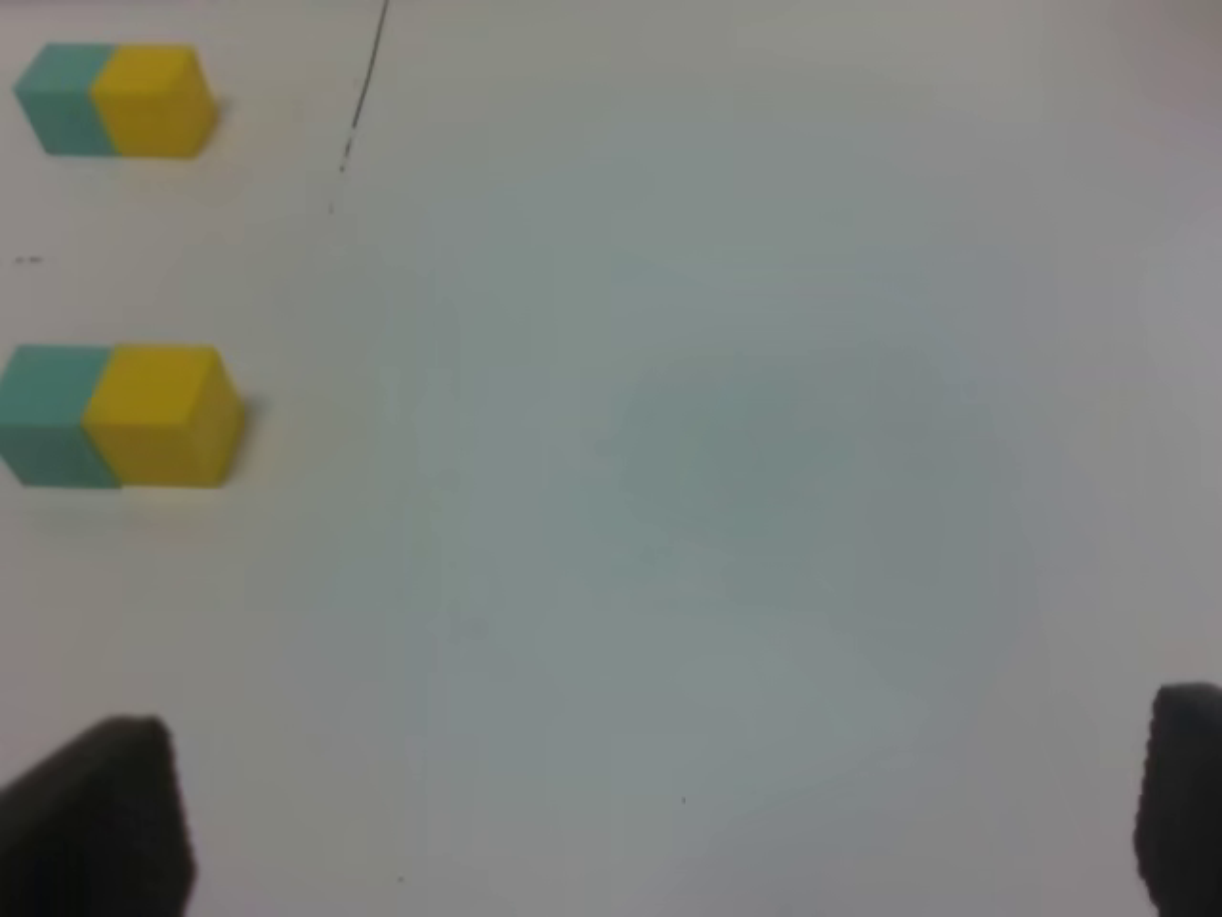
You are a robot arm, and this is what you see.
the yellow cube at x=163, y=415 est. width - 6.0 cm
distance from camera to the yellow cube at x=163, y=415 - 42.7 cm
camera-to-teal cube at x=48, y=383 distance - 44.0 cm
